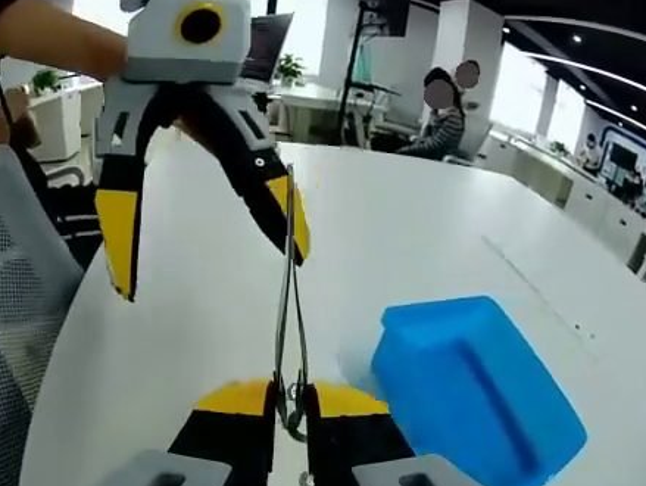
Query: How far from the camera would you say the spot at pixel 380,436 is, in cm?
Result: The depth is 7.0 cm.
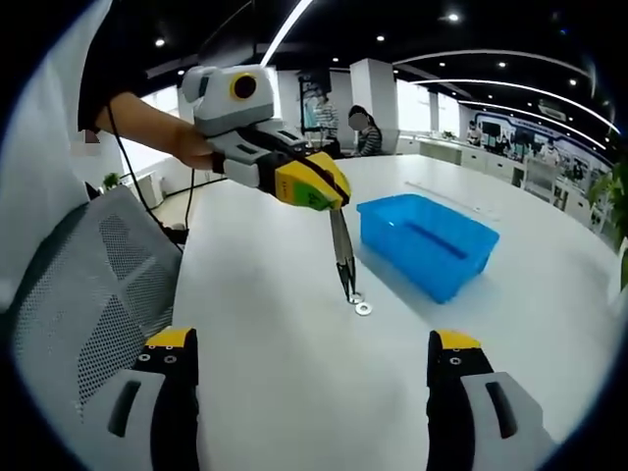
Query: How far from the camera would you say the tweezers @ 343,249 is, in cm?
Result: The depth is 16.1 cm.
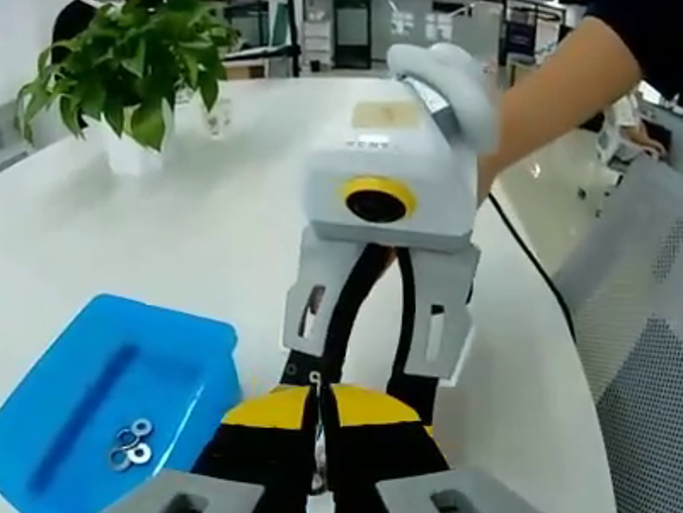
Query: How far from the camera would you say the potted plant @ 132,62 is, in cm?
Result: The depth is 36.0 cm.
